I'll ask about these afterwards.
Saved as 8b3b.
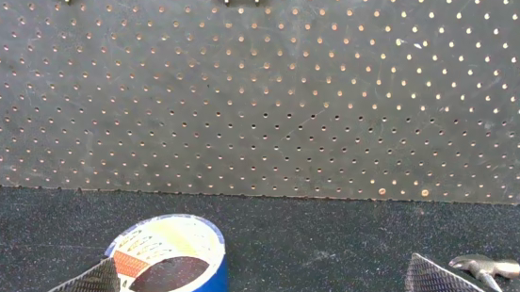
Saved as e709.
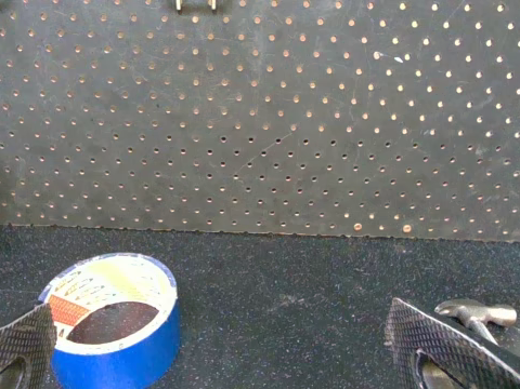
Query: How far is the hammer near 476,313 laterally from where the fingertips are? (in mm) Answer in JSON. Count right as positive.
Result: {"right_mm": 200}
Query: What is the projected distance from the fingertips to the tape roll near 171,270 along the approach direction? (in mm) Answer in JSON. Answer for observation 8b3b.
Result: {"estimate_mm": 130}
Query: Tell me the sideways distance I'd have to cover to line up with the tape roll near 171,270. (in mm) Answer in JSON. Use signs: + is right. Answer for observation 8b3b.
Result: {"right_mm": -87}
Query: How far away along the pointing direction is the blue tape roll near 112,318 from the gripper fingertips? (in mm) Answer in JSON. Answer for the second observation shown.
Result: {"estimate_mm": 129}
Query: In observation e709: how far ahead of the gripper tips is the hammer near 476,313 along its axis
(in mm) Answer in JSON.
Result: {"estimate_mm": 133}
